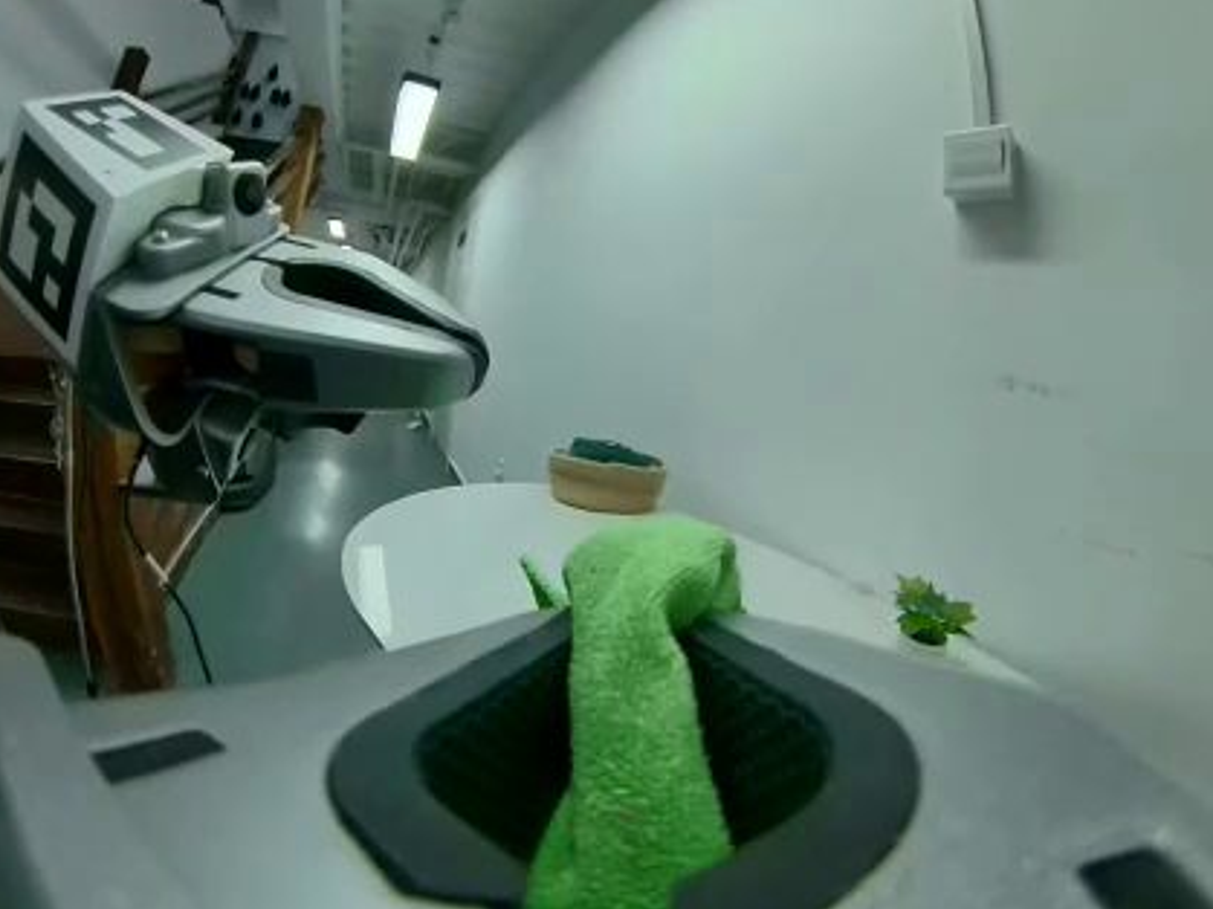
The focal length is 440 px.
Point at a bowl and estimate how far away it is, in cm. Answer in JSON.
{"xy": [606, 470], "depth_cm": 74.2}
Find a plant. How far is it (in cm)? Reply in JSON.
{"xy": [930, 609], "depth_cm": 36.2}
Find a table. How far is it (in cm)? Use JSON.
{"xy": [447, 531], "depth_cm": 58.5}
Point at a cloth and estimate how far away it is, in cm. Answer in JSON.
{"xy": [638, 762], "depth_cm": 6.4}
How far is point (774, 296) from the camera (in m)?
0.73
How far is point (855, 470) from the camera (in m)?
0.58
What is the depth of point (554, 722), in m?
0.08
